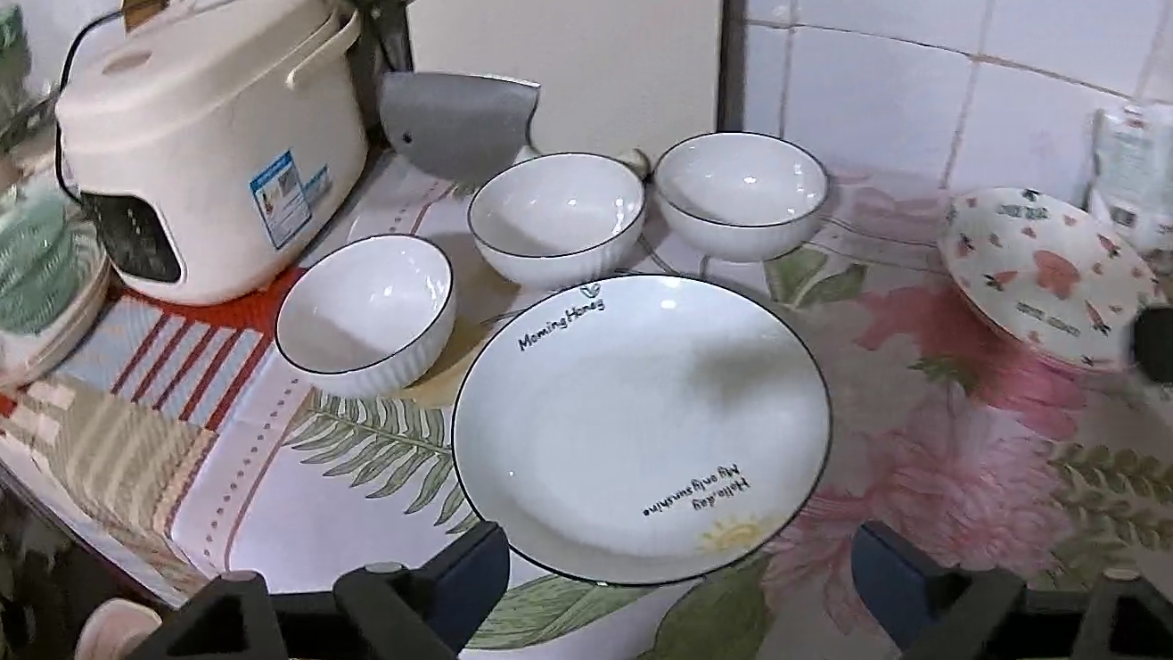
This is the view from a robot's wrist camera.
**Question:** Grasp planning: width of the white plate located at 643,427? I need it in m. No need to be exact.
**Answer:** Just about 0.20 meters.

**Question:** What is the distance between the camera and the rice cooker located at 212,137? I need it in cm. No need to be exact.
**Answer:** Depth: 35 centimeters.

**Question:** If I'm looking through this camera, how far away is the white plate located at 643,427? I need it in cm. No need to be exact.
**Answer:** Looks like 38 centimeters.

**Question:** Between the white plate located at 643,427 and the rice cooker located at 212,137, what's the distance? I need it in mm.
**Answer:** 351 millimeters or so.

